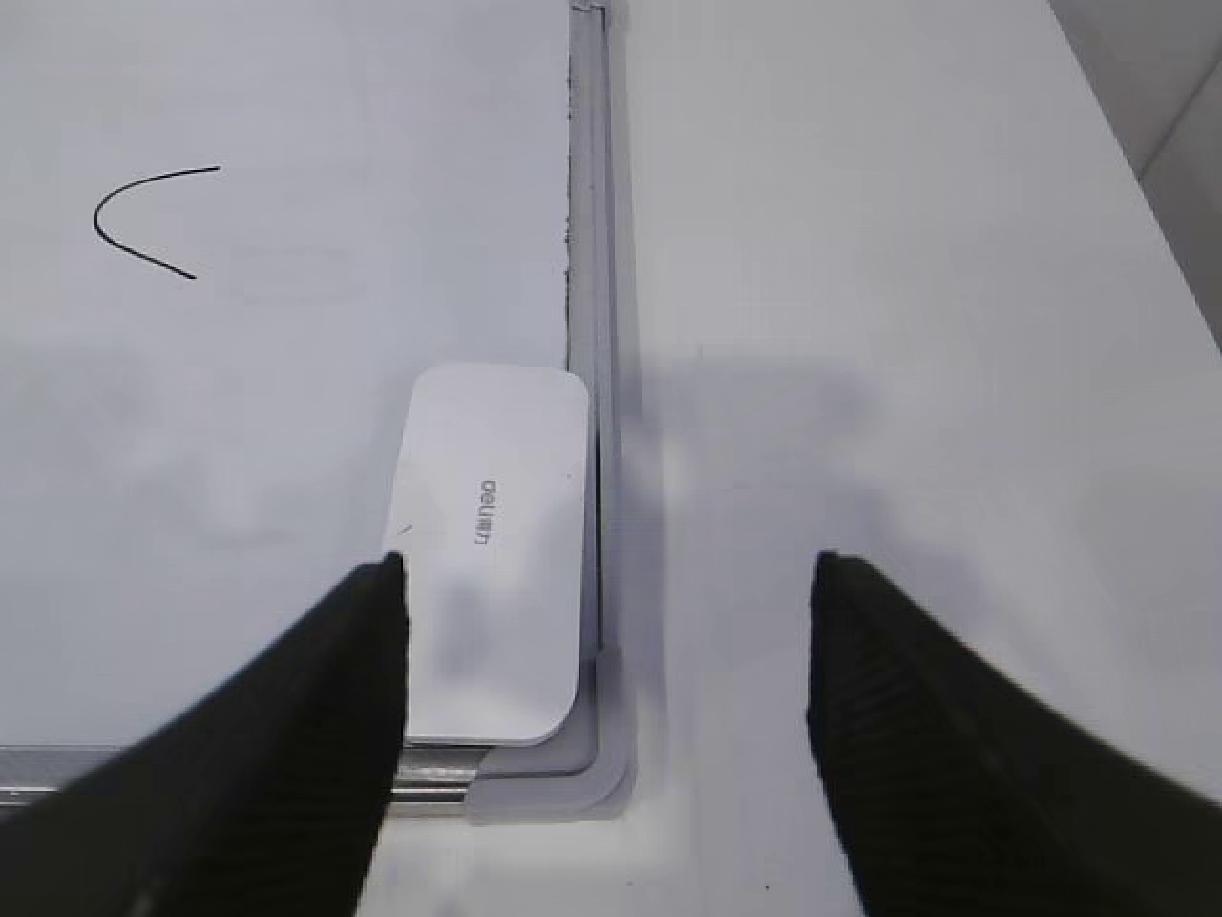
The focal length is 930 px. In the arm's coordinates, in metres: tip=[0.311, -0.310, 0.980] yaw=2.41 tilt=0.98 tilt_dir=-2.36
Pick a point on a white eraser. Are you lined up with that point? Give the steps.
White eraser: at (493, 554)
Where the gripper would land if lowered straight down: (542, 842)
Error right in the picture ≈ -0.019 m
Error up in the picture ≈ 0.076 m
Picture right, in the arm's axes = (cos(yaw), sin(yaw)) = (cos(2.41), sin(2.41)) = (-0.744, 0.668)
Picture up, in the arm's axes = (-sin(yaw), cos(yaw)) = (-0.668, -0.744)
Move = error right × picture right + error up × picture up = -0.019 × (-0.744, 0.668) + 0.076 × (-0.668, -0.744) = (-0.037, -0.069) m
Target = tip + move = (0.311, -0.310) + (-0.037, -0.069) = (0.274, -0.379) m
Length of the move = √((-0.037)² + (-0.069)²) = 0.078 m
Lined up (within 0.02 m)? 0.078 ≥ 0.02, so no
